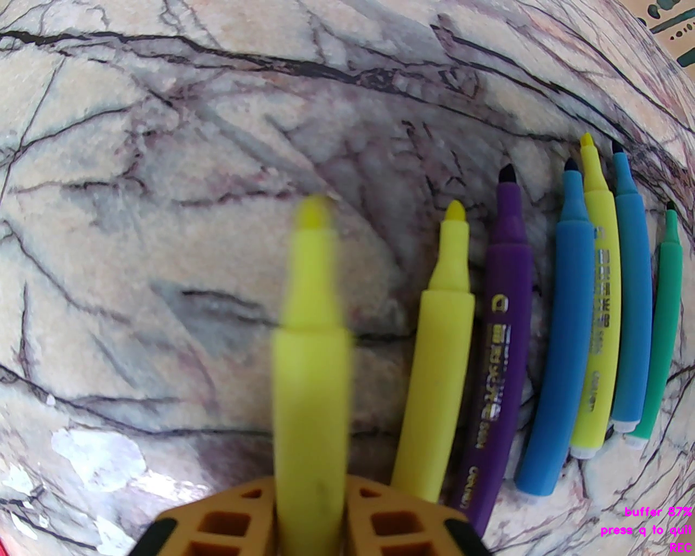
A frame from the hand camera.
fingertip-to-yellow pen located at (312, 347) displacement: Left by 0.002 m, up by 0.042 m, back by 0.002 m.
